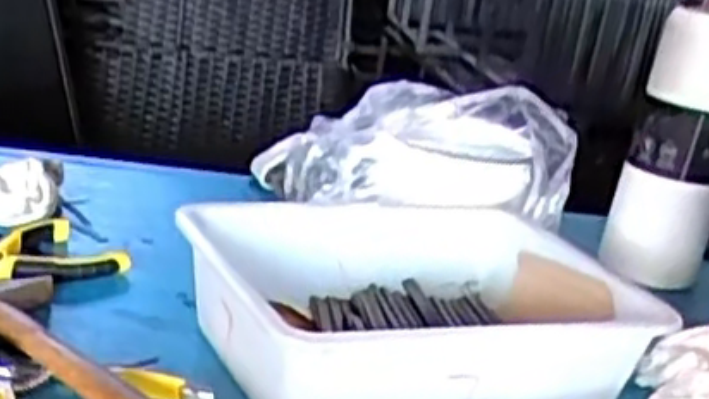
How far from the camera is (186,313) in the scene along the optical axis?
715 millimetres

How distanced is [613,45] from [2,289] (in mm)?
1351

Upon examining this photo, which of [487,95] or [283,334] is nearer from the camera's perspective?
[283,334]

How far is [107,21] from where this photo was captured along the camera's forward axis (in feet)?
6.232

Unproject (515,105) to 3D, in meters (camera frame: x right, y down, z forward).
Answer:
(0.131, -0.076, 0.913)

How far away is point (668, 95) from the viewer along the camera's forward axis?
2.857 feet

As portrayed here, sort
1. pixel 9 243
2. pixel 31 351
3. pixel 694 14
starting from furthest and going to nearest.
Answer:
1. pixel 694 14
2. pixel 9 243
3. pixel 31 351

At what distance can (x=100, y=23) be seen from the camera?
6.105 feet

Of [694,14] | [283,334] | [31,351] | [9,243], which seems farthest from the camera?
[694,14]

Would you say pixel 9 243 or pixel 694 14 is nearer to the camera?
pixel 9 243

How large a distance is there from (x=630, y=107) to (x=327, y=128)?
98.0 centimetres

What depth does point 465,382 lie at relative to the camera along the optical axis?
60.8cm

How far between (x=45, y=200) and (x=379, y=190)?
0.916 feet

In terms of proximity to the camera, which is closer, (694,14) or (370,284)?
(370,284)

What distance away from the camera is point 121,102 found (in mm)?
2102

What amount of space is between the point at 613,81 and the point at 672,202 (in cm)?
87.2

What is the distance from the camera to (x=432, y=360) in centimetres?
58.6

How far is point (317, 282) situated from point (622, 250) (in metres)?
0.323

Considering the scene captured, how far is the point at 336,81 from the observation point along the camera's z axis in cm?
242.4

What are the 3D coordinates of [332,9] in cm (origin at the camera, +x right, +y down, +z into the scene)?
(-5.2, -41.1, 236.5)

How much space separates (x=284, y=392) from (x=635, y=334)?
0.228 m

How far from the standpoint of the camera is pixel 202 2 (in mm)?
2101

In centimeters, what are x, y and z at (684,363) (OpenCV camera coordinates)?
(21.3, 10.8, 71.0)
